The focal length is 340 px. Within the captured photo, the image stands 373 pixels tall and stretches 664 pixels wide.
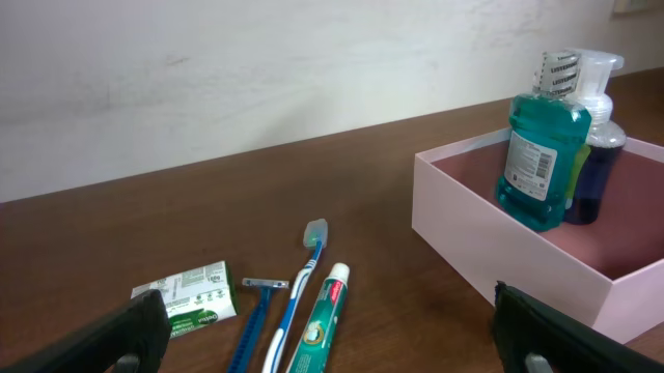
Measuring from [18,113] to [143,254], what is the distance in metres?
0.31

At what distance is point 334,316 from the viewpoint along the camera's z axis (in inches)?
10.78

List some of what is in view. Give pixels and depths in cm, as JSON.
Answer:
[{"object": "toothpaste tube", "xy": [323, 321], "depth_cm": 26.6}, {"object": "razor", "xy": [259, 310], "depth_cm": 30.0}, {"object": "toothbrush", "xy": [301, 275], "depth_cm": 32.1}, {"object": "soap packet", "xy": [192, 295], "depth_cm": 29.0}, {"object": "darker pump bottle", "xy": [597, 170], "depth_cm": 32.4}, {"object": "teal mouthwash bottle", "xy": [540, 155], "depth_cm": 32.1}]

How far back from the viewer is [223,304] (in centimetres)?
28.7

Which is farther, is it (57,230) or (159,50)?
(159,50)

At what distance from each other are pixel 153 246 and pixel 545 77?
0.45m

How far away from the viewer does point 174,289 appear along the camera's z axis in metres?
0.30

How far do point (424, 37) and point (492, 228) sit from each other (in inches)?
18.36

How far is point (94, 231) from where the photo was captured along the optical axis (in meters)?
0.44

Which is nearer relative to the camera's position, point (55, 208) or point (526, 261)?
point (526, 261)

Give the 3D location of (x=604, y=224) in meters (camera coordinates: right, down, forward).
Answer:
(0.283, 0.038, 0.347)

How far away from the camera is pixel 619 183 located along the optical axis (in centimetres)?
33.2

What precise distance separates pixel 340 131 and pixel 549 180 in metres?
0.39

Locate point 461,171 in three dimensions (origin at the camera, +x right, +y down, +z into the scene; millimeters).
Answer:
(139, -17, 364)

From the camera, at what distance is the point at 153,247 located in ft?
1.32

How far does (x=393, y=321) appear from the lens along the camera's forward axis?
28.2 cm

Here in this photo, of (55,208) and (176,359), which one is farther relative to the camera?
(55,208)

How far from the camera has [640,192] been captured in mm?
316
